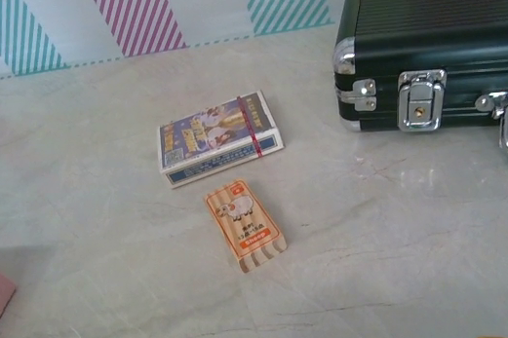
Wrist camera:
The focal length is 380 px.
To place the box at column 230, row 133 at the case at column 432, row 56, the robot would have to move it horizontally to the right in the image.
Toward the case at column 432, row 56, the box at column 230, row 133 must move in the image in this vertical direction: up.
